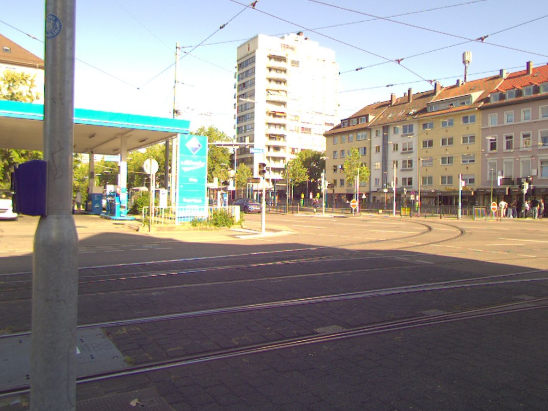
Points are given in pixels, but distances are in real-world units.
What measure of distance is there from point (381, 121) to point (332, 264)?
73.3m

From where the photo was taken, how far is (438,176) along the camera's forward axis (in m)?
70.4

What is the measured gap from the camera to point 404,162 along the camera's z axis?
248ft

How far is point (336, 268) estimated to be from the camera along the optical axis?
8.55 metres

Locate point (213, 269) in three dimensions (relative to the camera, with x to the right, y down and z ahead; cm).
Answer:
(-109, 112, 819)

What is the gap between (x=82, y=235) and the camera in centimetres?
1499

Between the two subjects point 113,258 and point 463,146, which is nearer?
point 113,258

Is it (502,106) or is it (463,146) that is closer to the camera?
(502,106)

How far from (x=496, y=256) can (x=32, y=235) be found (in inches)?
534

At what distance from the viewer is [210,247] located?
39.6 ft

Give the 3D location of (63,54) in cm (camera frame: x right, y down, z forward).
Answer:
(-80, -55, 169)

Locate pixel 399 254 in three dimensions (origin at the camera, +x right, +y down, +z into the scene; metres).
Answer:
(2.96, 1.12, 10.94)

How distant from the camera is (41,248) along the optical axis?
1187 centimetres

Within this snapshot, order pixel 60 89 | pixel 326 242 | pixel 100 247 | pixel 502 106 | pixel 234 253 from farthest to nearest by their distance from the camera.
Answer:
pixel 502 106 > pixel 326 242 > pixel 100 247 > pixel 234 253 > pixel 60 89

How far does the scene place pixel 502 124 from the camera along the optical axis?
61779 mm

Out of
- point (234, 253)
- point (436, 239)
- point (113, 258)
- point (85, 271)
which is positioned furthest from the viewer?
point (436, 239)

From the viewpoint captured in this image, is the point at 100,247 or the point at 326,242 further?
the point at 326,242

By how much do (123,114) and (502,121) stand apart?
55133 millimetres

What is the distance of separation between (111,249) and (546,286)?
9476 mm

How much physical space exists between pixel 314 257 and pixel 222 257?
2.04m

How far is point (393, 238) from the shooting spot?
1522cm

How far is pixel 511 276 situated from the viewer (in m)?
8.27

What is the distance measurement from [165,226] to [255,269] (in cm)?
1053
